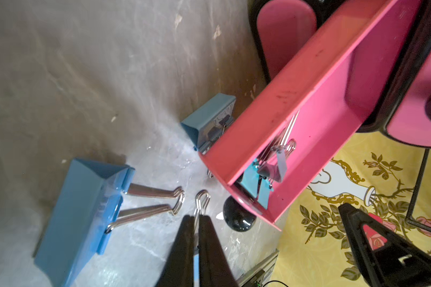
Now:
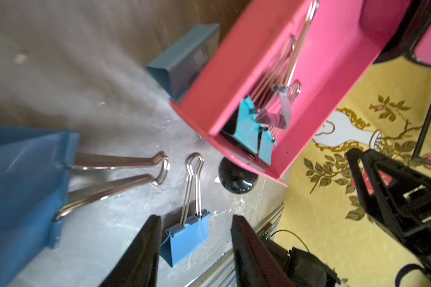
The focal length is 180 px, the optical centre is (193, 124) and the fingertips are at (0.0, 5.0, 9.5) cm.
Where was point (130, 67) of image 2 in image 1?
[171, 123]
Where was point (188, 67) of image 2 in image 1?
[210, 125]
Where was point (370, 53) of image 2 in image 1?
[354, 123]
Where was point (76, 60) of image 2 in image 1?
[141, 119]
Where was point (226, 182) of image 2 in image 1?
[229, 219]
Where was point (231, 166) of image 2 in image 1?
[234, 205]
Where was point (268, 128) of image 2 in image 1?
[267, 177]
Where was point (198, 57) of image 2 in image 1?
[217, 117]
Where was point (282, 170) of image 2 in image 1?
[277, 215]
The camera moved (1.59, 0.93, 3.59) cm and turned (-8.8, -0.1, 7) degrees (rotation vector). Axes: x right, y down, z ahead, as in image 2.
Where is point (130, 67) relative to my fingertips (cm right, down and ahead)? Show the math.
Same point in image 1: (171, 123)
Lens distortion: small
With the camera's turn undone = (171, 123) rotated by (8.8, 0.1, -7) degrees = (169, 98)
Parallax in x = 169 − 130 = 39 px
Pixels from centre = 169 − 193 = -24 px
Depth = (focal length × move right − pixels from centre × move ahead) ÷ parallax = (180 × 1.59 − (-24) × 3.59) ÷ 39 = (286.2 − (-86.16)) ÷ 39 = 372.36 ÷ 39 = 9.5 cm
Right of the camera ≈ -3.4 cm
Down from the camera ≈ -2.8 cm
Offset = (right, down, depth) − fingertips = (-3.4, -2.8, 9.5) − (0.0, 5.0, 9.5) = (-3.4, -7.8, 0.0) cm
Between the fingers? no
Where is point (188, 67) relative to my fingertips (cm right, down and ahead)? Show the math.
Same point in image 1: (210, 125)
Lens distortion: small, but non-square pixels can throw off triangulation
Depth ≈ 10.3 cm
Right of the camera ≈ -0.3 cm
Down from the camera ≈ -3.0 cm
Offset = (right, down, depth) − fingertips = (-0.3, -3.0, 10.3) − (0.0, 5.0, 9.5) = (-0.3, -8.0, 0.8) cm
Between the fingers? no
